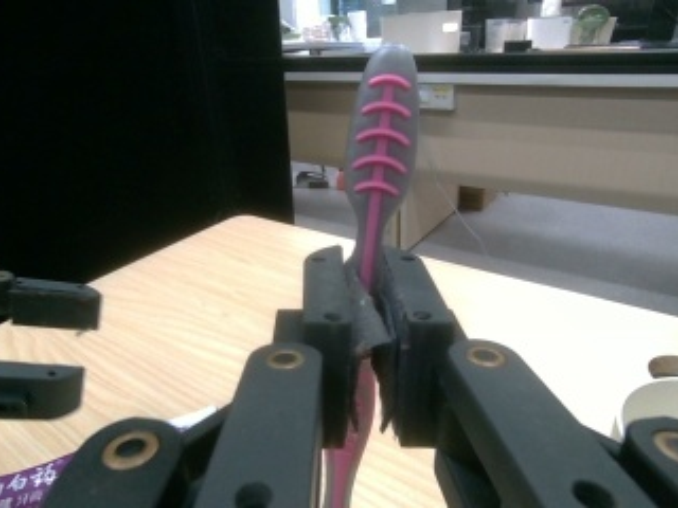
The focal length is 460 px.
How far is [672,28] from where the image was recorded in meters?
1.649

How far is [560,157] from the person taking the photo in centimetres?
146.7

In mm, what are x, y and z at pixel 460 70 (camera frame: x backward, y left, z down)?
(-1048, -273, -413)

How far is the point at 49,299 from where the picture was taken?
221 millimetres

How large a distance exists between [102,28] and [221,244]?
96.3cm

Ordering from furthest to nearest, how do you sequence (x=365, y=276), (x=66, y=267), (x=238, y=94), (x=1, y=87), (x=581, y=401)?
1. (x=238, y=94)
2. (x=66, y=267)
3. (x=1, y=87)
4. (x=581, y=401)
5. (x=365, y=276)

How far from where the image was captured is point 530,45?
1.517 m

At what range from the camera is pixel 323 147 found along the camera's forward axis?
1.935 metres

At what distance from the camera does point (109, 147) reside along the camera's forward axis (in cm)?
128.0

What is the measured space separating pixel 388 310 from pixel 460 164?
165.2cm

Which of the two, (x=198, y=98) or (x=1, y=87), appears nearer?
(x=1, y=87)

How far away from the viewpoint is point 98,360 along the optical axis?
38.7 centimetres

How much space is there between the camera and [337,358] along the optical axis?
0.078 metres

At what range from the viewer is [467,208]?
7.696 ft

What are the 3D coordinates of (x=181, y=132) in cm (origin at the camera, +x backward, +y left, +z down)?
(-146.8, 51.2, -39.5)

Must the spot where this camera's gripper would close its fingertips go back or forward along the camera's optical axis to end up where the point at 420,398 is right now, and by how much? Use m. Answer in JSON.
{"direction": "back", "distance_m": 0.033}

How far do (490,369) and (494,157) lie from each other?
5.333 ft

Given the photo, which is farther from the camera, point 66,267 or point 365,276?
point 66,267

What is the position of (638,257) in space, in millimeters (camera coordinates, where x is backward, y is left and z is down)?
(-1847, -1169, 13)

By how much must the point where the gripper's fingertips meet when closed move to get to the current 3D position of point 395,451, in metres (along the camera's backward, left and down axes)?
(-0.182, -0.032, 0.120)

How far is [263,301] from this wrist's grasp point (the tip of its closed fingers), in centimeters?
35.9

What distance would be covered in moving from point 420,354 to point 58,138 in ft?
4.420

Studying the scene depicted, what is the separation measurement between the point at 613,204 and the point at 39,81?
1.635 m

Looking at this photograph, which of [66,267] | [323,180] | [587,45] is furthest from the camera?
[323,180]

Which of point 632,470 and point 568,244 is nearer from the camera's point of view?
point 632,470

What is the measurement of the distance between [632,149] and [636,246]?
737 mm

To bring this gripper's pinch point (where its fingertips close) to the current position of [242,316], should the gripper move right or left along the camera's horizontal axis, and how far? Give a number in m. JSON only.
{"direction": "left", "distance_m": 0.096}
